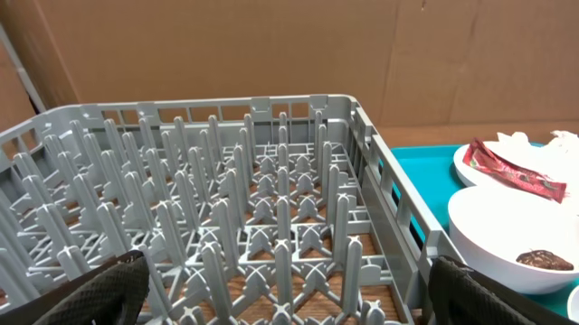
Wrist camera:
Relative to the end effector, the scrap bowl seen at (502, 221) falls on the right.
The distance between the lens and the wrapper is 40.4 centimetres.
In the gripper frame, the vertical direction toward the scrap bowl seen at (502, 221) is down.
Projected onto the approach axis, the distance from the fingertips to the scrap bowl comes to 18.7 centimetres.
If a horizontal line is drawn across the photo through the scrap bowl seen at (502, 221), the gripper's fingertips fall below it.
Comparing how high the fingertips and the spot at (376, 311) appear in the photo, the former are higher.
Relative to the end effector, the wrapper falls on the right.
